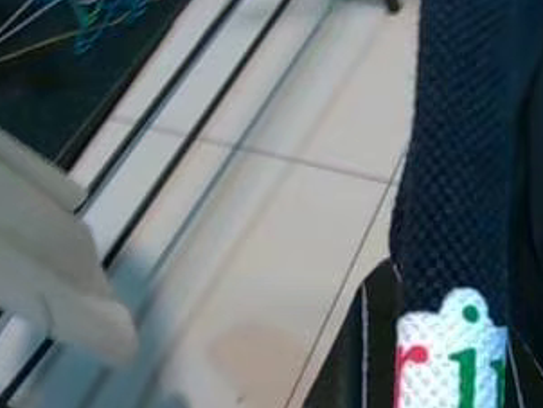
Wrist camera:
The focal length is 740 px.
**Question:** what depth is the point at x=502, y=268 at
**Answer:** 7.3 centimeters

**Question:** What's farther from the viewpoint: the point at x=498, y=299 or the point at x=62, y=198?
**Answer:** The point at x=62, y=198

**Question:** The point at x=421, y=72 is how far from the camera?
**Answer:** 8.2 centimeters

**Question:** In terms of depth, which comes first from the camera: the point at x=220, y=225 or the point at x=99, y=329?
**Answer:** The point at x=99, y=329

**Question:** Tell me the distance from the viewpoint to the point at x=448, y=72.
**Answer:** 7.9 centimeters

